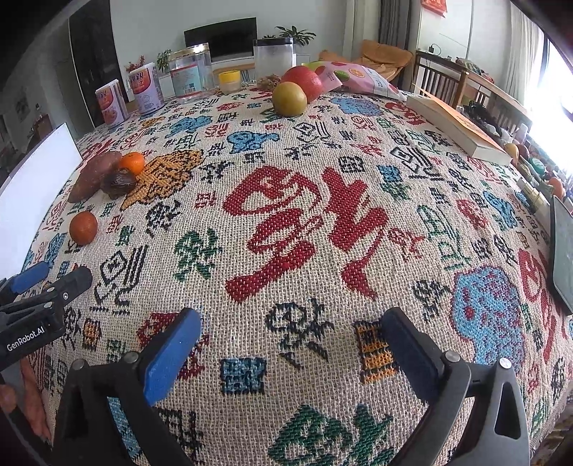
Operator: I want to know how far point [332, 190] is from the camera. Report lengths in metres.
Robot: That's 0.169 metres.
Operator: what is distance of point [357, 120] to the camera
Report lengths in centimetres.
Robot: About 25.6 centimetres.
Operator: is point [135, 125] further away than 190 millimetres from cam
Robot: Yes.
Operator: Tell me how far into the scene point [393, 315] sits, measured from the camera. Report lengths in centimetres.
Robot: I'd estimate 9.5 centimetres.
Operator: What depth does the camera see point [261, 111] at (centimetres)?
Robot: Approximately 28.0 centimetres.
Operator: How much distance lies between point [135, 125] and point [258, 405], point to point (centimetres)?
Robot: Just about 49.3 centimetres.
